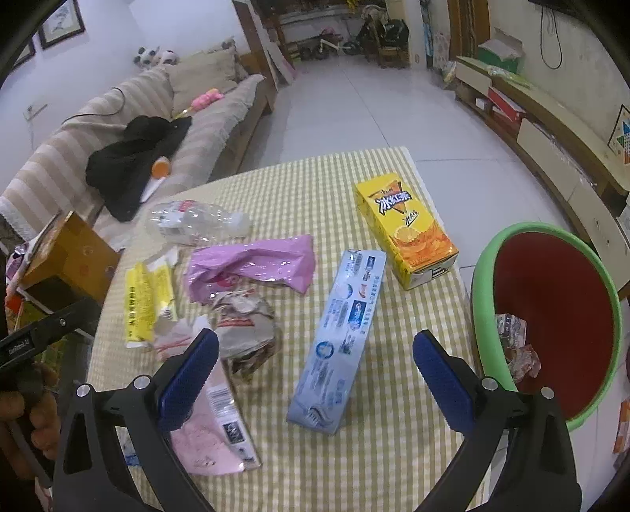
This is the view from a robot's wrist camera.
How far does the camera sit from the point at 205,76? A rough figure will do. 43in
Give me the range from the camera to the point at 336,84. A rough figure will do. 75in
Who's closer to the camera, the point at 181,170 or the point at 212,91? the point at 181,170
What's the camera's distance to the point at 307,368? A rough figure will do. 6in
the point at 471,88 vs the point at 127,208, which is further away the point at 471,88
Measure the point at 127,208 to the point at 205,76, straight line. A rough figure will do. 47in
